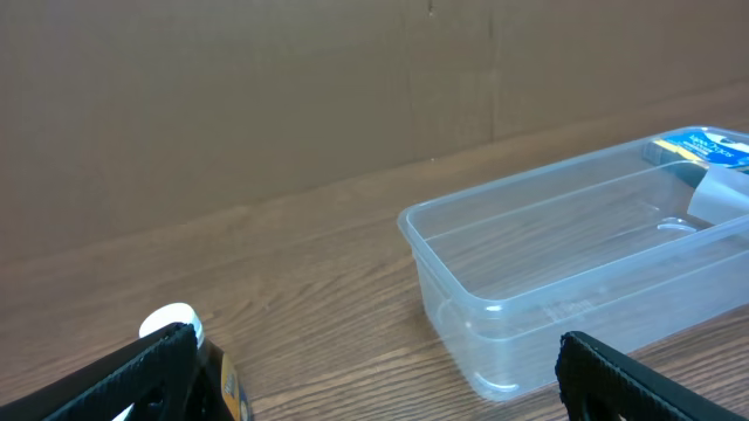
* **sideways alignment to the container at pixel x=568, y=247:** right: 19 centimeters
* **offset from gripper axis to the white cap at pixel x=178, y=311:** left: 11 centimeters, down: 8 centimeters
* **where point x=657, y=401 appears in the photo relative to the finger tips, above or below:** below
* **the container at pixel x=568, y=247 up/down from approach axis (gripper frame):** down: 12 centimeters
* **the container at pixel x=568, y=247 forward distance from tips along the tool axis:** 25 centimeters
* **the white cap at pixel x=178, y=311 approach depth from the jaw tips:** 10 centimeters
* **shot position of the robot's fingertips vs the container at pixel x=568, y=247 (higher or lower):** lower
